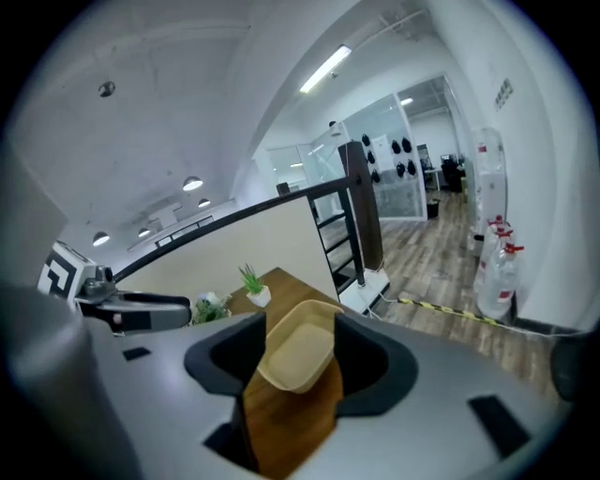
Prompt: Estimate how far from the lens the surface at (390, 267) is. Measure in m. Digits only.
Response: 1.40

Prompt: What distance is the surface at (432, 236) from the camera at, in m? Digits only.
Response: 1.59

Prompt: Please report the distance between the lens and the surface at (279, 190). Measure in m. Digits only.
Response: 2.14

